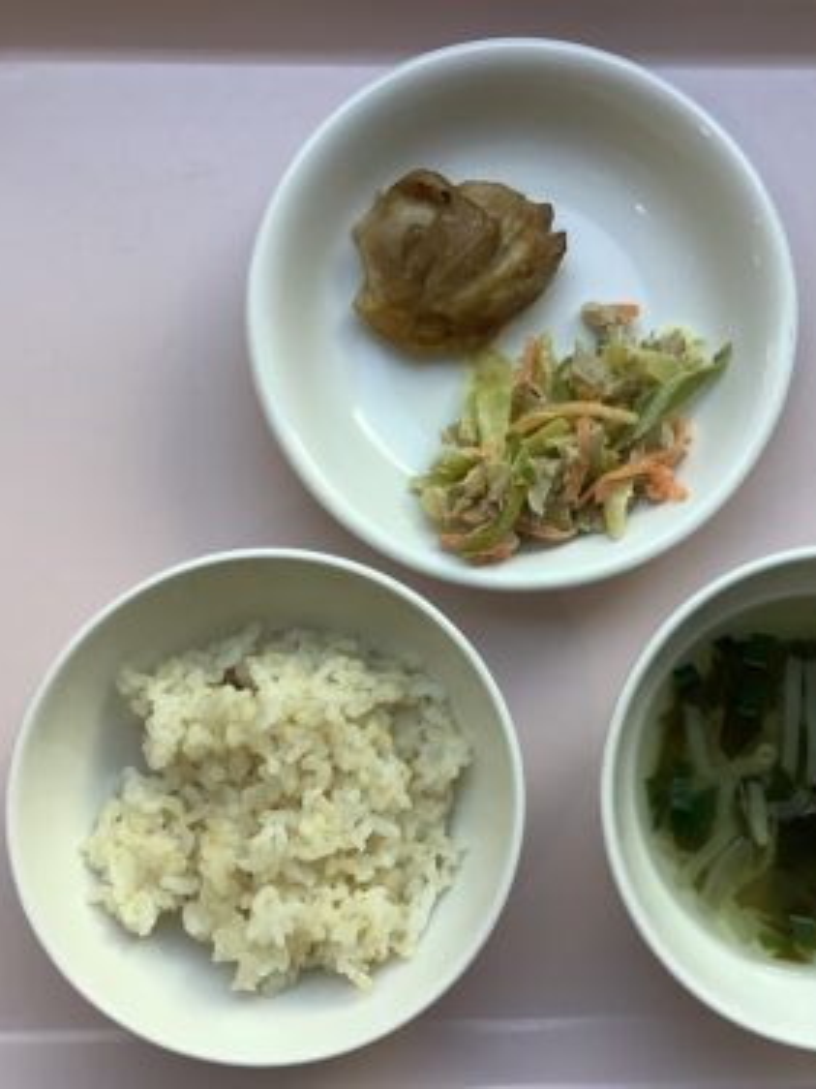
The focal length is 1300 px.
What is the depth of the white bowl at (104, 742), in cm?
34.4
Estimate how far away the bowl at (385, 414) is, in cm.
35.8
